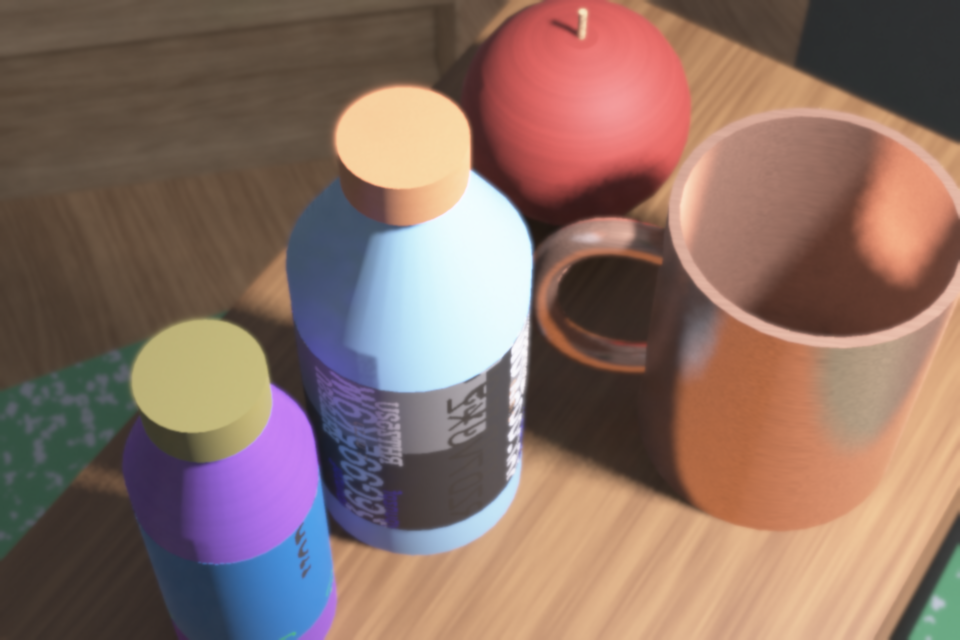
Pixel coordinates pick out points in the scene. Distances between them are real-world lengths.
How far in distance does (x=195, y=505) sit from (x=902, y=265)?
210 mm

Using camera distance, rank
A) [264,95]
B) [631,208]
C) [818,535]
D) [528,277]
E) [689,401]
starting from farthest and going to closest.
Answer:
[264,95]
[631,208]
[818,535]
[689,401]
[528,277]

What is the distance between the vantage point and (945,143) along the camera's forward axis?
564 millimetres

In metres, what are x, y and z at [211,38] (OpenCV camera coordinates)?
(-0.373, -0.391, 2.313)

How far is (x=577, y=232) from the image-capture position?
0.440 m

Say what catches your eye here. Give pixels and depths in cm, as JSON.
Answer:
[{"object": "mug", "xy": [793, 263], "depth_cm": 49.7}]

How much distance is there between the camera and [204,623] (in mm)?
427

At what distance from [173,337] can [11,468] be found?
0.756 meters

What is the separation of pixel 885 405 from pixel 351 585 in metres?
0.155

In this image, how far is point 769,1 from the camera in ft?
8.213

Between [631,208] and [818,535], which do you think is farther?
[631,208]

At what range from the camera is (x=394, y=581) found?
47.1 centimetres

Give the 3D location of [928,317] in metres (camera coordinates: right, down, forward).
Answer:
(0.110, -0.001, 0.407)

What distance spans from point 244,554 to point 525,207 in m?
0.167

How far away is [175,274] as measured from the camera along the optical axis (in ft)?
7.242

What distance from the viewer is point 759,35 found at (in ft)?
8.081

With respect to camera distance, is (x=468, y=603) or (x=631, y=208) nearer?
(x=468, y=603)

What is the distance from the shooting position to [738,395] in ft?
1.411
